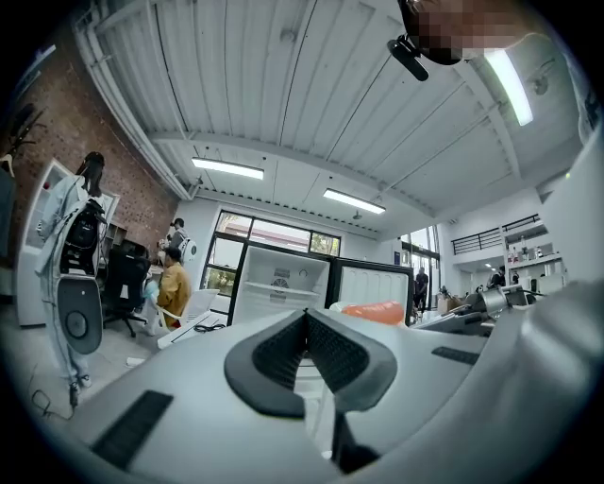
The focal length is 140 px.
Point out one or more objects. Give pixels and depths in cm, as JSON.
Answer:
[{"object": "fridge", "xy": [277, 283], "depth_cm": 78.3}]

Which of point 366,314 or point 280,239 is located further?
point 280,239

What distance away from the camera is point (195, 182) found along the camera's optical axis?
2962 millimetres

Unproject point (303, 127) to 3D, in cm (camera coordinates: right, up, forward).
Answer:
(-0.2, 146.7, 154.8)

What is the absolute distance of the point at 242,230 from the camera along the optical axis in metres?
3.68

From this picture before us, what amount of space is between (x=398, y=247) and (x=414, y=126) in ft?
14.58

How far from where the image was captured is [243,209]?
3.66 metres

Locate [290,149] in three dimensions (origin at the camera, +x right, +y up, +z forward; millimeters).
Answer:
(-196, 1346, 1887)

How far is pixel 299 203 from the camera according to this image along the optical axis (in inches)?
136.92

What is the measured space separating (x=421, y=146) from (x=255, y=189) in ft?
10.55

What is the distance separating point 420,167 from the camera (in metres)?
1.70

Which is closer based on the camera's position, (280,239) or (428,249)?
(280,239)

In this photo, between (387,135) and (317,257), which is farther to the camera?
(387,135)

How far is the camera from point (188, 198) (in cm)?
303.6

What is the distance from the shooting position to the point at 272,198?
3402 millimetres

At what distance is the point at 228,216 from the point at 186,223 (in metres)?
1.17

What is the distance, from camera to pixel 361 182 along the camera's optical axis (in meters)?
2.10

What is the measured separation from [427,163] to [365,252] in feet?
10.19
